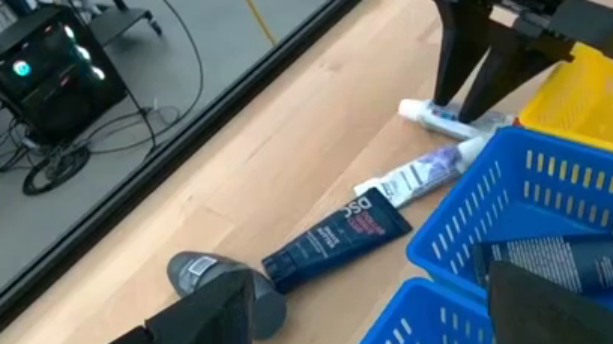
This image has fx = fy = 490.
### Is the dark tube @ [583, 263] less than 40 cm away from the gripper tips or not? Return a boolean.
True

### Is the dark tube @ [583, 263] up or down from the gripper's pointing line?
Down

